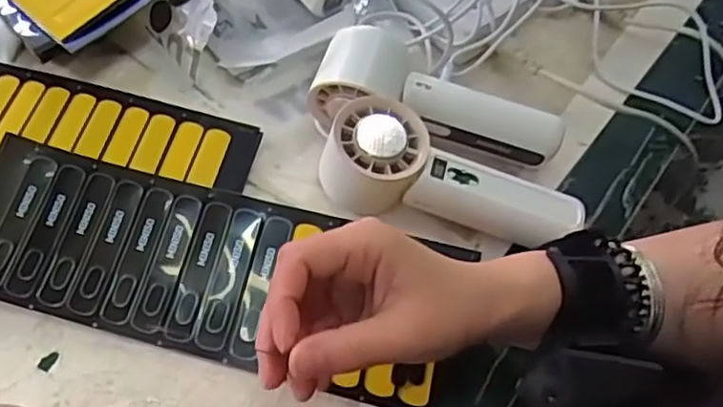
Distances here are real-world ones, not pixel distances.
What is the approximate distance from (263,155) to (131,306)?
5.29 inches

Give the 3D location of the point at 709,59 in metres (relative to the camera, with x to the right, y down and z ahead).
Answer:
(0.254, -0.107, 0.561)

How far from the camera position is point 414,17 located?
0.516m

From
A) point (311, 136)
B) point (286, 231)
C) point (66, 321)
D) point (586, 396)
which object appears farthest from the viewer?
point (311, 136)

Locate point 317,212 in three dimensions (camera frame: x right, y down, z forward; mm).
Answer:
(-29, 6, 431)

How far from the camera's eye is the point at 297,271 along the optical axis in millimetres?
290

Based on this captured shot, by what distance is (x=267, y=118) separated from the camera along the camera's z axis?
0.465 metres

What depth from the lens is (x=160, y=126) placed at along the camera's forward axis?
0.451m

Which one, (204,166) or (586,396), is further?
(204,166)

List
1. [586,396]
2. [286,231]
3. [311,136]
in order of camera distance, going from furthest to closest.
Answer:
[311,136]
[286,231]
[586,396]

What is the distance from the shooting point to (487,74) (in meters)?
0.520

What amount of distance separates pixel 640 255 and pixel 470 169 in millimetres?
102

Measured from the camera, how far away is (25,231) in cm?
39.4

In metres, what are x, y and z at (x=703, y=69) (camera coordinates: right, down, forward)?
(0.249, -0.100, 0.559)

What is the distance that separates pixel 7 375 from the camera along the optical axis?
354 mm

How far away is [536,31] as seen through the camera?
0.562 meters

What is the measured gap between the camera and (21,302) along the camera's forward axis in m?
0.371

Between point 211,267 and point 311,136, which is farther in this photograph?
point 311,136

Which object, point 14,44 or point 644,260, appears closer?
point 644,260

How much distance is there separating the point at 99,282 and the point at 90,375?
5.6 cm

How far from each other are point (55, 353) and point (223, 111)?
195 mm

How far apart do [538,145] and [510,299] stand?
155 millimetres

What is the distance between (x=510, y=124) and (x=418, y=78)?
0.215ft
